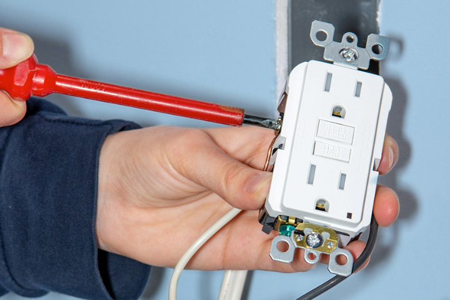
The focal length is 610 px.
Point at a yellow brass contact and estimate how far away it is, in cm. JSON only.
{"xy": [320, 230], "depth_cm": 25.9}
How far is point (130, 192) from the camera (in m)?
0.339
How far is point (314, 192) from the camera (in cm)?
25.1
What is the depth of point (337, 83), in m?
0.258
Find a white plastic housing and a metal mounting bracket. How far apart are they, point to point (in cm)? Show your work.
White plastic housing: at (330, 147), depth ≈ 25.5 cm
Metal mounting bracket: at (348, 47), depth ≈ 26.4 cm
Offset across the image ≈ 4.4 cm
Depth offset = 26.4 − 25.5 = 0.9 cm
Distance = √(offset across the image² + depth offset²) = √(4.4² + 0.9²) = 4.5 cm
